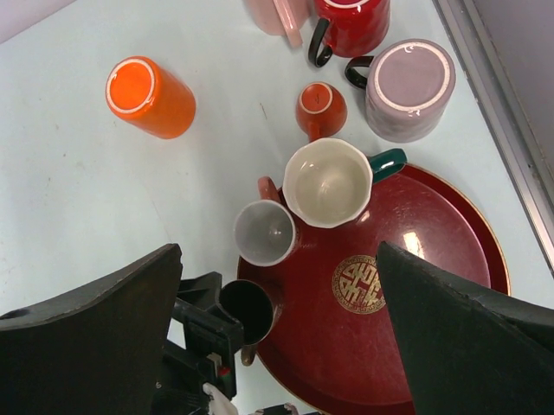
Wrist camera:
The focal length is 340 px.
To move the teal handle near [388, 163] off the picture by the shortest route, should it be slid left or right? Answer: Right
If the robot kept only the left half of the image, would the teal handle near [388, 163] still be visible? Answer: No
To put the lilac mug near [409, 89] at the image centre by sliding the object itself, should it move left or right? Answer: Left
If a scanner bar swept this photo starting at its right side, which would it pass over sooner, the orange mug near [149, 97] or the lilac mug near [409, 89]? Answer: The lilac mug
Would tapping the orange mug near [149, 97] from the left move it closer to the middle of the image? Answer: Yes
